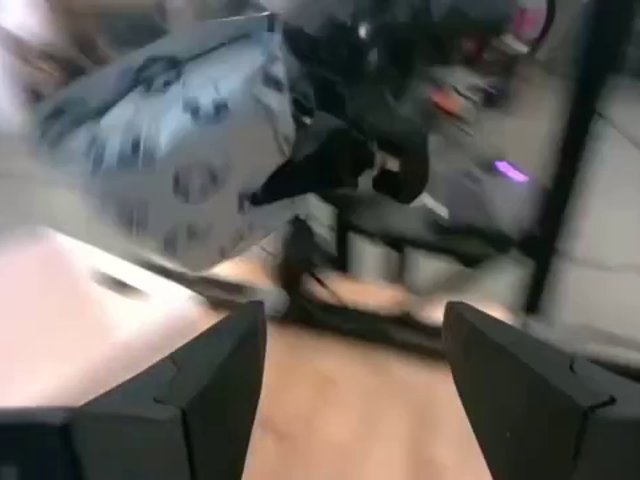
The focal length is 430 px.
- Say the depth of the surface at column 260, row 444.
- Roughly 56.2 cm.
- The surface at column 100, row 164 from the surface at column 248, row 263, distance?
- Roughly 57.6 cm.
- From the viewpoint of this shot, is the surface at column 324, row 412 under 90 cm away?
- Yes
